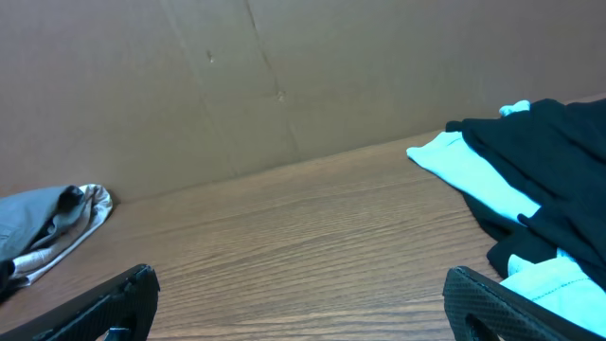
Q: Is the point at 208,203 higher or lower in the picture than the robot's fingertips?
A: The point at 208,203 is higher in the picture.
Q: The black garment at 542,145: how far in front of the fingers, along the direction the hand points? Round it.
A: Roughly 31 cm ahead of the tips.
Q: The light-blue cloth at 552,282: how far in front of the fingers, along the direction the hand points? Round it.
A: Roughly 11 cm ahead of the tips.
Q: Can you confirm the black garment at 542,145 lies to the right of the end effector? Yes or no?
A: Yes.
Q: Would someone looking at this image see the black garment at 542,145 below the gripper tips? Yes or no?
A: No.
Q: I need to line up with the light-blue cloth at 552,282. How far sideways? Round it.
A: I'd say 19 cm to the right.
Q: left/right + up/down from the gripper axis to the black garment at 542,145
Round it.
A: Move the gripper 32 cm to the right and 7 cm down.
